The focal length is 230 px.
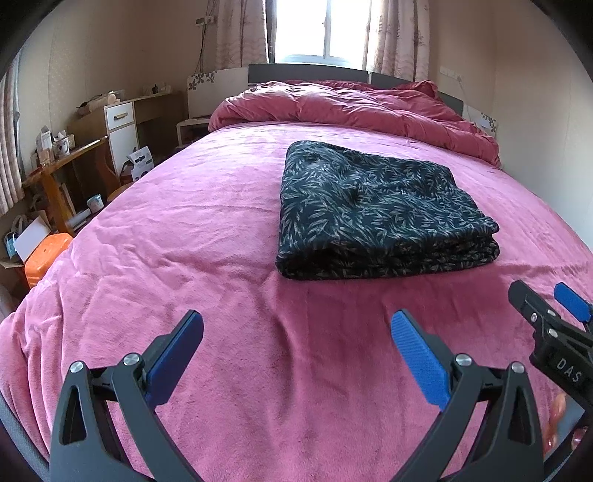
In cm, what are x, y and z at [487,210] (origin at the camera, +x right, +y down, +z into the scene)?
(42.4, -8.8, 37.0)

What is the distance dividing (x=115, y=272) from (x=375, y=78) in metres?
2.004

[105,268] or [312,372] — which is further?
[105,268]

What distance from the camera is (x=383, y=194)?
262 mm

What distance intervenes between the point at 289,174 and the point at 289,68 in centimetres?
173.1

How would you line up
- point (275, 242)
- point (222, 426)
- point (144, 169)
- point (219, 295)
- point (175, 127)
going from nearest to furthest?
1. point (222, 426)
2. point (219, 295)
3. point (275, 242)
4. point (144, 169)
5. point (175, 127)

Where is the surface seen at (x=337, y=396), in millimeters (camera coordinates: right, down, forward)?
(27, 96, 127)

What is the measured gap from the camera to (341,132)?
816 millimetres

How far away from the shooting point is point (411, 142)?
0.843 metres

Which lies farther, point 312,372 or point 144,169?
point 144,169

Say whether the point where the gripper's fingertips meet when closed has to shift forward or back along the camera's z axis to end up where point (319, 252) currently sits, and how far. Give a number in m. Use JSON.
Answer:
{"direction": "forward", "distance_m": 0.056}

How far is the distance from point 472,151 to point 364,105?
0.686 m

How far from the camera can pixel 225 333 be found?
0.156 meters

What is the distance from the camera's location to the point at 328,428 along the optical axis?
109 mm

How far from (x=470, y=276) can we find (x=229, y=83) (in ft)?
6.522

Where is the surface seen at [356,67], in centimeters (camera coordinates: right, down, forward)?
(51.5, -153.6, 144.1)

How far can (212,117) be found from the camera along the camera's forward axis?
1000 mm

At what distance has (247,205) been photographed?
0.990 ft

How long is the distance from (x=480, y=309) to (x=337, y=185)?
217 millimetres

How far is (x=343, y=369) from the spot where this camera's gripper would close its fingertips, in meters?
0.060

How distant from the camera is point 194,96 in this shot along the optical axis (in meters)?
1.497

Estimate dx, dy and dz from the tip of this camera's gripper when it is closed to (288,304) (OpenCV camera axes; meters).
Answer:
(-0.006, 0.010, 0.055)

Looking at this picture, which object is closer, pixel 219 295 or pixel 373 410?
pixel 373 410

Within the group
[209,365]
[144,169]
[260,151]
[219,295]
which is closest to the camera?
[209,365]

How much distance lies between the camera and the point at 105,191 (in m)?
0.983

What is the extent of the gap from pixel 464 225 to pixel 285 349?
0.239 m

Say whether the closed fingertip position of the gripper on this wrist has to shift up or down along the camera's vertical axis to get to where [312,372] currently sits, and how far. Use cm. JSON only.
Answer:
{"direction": "down", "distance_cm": 4.8}
